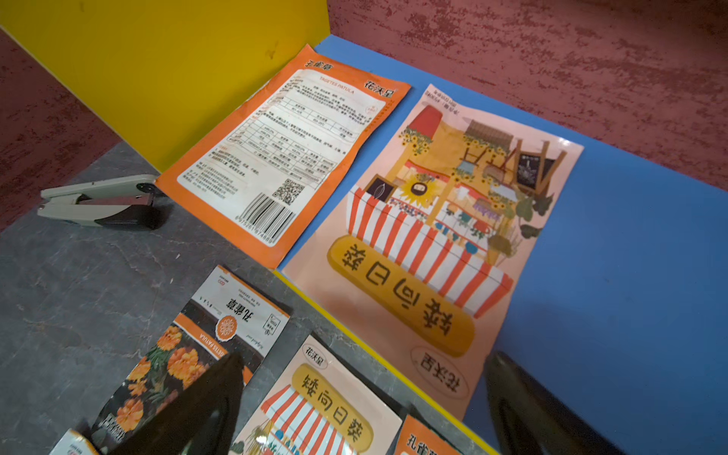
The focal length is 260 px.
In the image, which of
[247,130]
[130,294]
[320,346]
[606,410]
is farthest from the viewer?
[130,294]

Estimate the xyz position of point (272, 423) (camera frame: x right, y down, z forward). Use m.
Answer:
(-0.079, 0.172, 0.233)

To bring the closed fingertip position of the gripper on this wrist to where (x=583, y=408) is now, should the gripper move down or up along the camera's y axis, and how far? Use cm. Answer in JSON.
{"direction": "down", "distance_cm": 2.8}

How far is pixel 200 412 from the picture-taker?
0.238 feet

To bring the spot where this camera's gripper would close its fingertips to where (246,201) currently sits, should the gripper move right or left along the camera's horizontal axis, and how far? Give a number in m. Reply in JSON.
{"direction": "left", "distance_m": 0.075}

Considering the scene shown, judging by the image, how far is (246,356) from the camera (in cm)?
26.0

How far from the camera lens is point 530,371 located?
123 millimetres

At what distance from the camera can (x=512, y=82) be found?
320mm

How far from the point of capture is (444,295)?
0.14 meters

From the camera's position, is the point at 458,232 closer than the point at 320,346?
Yes

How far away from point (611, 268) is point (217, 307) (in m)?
0.34

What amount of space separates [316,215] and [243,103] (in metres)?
0.12

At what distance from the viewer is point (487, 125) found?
0.612 feet

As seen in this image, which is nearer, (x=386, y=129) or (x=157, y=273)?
(x=386, y=129)

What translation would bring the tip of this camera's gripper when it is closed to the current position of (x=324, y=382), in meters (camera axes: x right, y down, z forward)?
(-0.034, 0.094, 0.152)

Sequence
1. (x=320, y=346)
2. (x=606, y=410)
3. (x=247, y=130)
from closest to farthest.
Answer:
(x=606, y=410) < (x=247, y=130) < (x=320, y=346)

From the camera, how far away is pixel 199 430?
2.92 inches

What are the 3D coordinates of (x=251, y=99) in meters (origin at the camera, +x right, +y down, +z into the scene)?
(-0.088, -0.094, 0.209)

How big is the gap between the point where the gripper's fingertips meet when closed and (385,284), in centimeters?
5.1

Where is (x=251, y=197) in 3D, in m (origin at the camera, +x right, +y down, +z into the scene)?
(-0.071, -0.015, 0.169)

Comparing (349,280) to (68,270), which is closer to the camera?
(349,280)

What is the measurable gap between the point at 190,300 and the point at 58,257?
20.0 cm

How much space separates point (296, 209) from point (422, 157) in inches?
3.72

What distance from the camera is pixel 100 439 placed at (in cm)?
23.4

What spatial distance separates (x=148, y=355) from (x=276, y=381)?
0.14m

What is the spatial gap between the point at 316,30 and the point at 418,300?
0.802 ft

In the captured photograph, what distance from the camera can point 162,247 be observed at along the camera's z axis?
322 mm
